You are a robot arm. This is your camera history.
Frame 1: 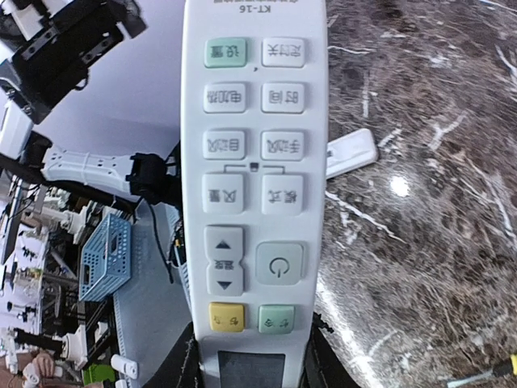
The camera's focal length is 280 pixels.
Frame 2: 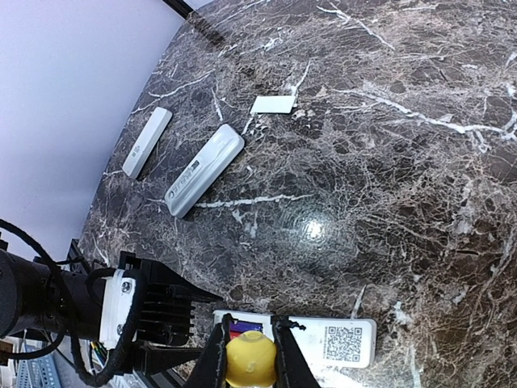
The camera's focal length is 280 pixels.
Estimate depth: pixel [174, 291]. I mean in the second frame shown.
0.141 m
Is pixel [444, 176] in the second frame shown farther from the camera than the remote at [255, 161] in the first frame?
yes
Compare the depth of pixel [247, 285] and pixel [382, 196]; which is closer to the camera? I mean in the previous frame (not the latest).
pixel [247, 285]
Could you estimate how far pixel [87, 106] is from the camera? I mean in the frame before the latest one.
0.596 m
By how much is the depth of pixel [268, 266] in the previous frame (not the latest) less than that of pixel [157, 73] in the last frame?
0.542 m
